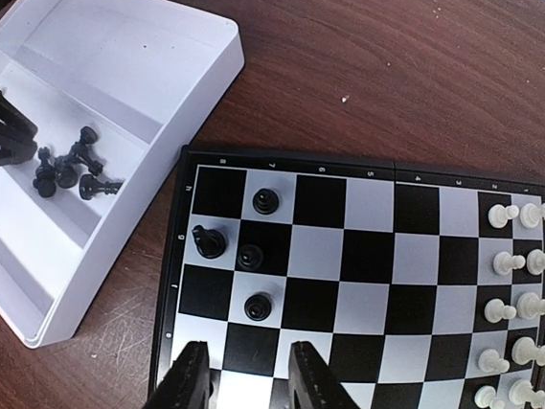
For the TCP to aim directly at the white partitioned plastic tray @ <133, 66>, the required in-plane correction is 97mm to the left and 77mm up.
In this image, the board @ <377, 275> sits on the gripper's right.
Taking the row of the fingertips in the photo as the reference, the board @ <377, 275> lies above it.
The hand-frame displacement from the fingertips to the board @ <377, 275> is 79mm to the right, 35mm down and 79mm forward.
